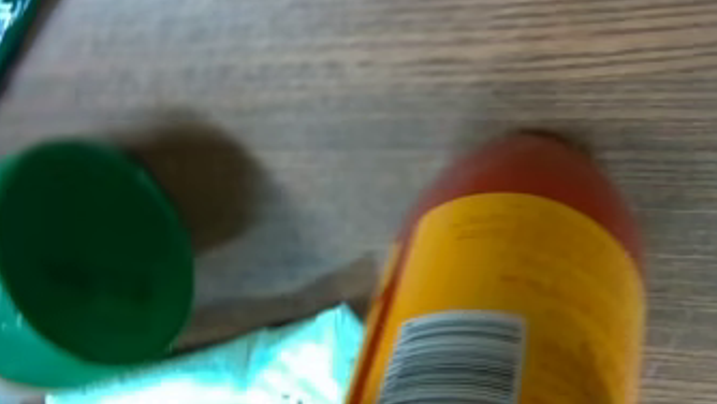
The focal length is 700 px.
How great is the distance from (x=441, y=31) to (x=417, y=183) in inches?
1.76

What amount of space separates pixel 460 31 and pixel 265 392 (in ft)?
0.403

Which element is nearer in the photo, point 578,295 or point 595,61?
point 578,295

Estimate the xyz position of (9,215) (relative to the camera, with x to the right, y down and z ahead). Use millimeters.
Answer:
(-81, 4, 182)

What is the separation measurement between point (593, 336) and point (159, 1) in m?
0.151

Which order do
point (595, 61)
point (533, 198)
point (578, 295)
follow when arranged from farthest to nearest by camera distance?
point (595, 61) > point (533, 198) > point (578, 295)

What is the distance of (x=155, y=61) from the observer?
0.214 m

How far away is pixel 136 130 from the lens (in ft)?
0.740

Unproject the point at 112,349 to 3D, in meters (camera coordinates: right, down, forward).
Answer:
(-0.062, 0.039, 0.193)

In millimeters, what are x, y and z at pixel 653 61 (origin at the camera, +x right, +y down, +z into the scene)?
(75, -36, 168)

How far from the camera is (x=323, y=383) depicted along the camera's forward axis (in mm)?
215

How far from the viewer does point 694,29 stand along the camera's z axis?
16.2 cm

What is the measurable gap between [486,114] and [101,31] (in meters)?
0.112

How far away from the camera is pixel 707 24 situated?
0.160 metres

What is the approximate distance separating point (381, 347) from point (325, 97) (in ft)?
0.319

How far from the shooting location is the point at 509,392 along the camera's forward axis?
0.330 feet

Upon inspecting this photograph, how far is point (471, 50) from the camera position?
0.182 m

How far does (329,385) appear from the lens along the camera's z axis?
21.5 cm

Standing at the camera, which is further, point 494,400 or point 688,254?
point 688,254

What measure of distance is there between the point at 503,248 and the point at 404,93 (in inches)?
3.02

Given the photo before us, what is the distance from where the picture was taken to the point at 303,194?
217 millimetres

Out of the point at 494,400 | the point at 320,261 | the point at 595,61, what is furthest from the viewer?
the point at 320,261
